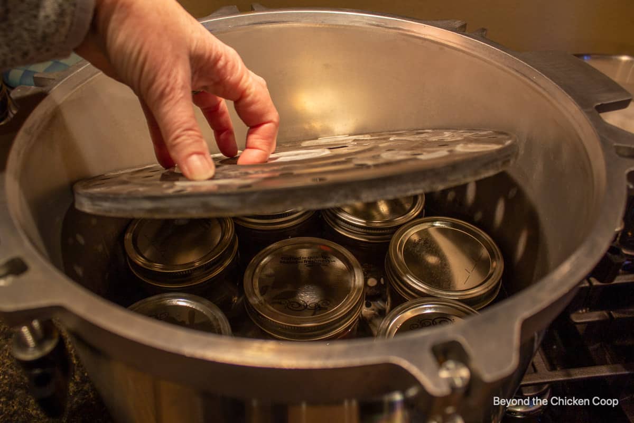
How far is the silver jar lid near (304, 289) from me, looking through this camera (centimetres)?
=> 41.2 centimetres
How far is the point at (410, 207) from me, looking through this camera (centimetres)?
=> 47.0 centimetres
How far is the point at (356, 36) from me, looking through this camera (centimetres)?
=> 45.6 centimetres
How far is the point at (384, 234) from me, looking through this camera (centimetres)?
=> 45.4 centimetres
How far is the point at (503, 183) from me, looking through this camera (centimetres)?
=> 43.9 centimetres
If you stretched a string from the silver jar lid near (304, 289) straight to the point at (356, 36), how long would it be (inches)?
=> 7.0 inches
